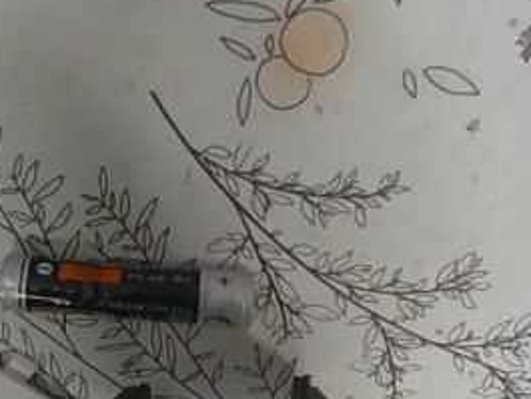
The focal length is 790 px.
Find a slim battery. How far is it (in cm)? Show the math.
Location: (197, 295)
Edge pixels: (0, 280), (254, 300)
Apparent size = √((254 - 0)² + (300 - 280)²) = 255 px
Physical size ≈ 4.5 cm
Distance = focal length × physical size / apparent size = 790 × 4.5 / 255 = 13.9 cm
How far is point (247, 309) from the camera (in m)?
0.14
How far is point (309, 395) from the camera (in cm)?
13.4
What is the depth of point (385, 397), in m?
0.16
